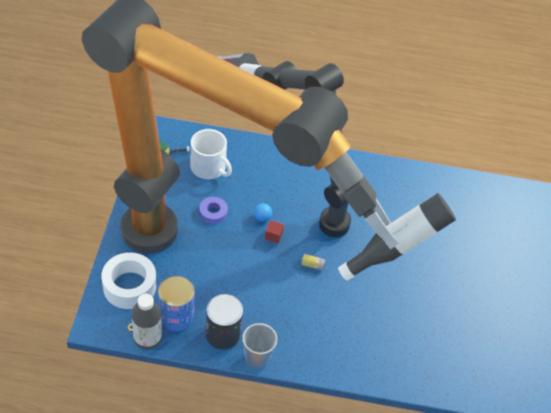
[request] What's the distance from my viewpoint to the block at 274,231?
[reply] I'd say 206cm.
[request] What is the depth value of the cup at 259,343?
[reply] I'd say 189cm.
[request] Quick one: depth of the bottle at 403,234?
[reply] Around 161cm.
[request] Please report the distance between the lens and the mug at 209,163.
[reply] Around 213cm.
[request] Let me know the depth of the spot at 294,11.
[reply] It's roughly 395cm from the lens.
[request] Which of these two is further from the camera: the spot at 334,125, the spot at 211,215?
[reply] The spot at 211,215.
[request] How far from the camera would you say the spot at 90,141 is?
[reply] 339cm or so.
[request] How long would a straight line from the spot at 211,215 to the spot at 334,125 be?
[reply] Best guess: 59cm.
